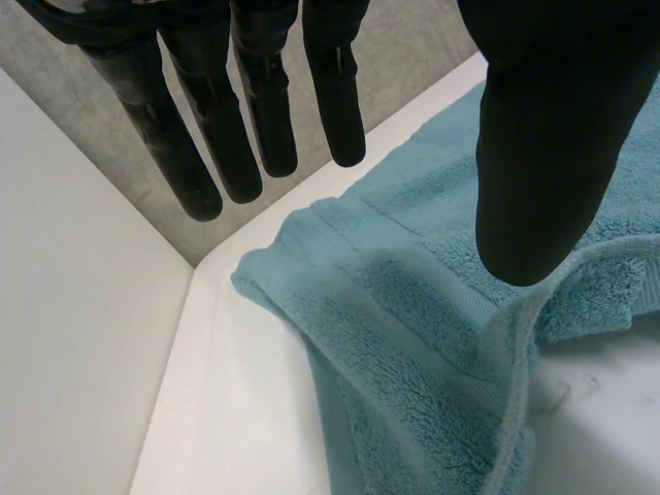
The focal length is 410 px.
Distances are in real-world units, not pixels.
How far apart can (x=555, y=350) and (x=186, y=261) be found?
618mm

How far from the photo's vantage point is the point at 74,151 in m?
0.58

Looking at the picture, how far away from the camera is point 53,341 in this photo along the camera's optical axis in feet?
1.07

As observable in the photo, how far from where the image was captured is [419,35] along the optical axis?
0.64 meters

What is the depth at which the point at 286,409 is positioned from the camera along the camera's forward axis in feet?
0.80

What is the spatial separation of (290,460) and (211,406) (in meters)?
0.12

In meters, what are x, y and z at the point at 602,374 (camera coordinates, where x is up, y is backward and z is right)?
(-0.044, -0.143, 0.097)

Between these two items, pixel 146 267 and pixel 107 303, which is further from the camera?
pixel 146 267

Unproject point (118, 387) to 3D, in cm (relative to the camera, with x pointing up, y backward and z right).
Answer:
(-12.0, -35.3, -18.7)

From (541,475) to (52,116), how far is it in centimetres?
70.4

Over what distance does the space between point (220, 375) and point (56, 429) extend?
115 mm

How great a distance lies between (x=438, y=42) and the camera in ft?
2.13

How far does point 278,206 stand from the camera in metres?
0.66

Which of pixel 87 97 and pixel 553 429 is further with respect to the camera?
pixel 87 97

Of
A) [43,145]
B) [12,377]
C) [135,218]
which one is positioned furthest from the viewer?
[135,218]

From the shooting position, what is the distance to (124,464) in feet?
1.00

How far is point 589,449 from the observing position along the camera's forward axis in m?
0.13
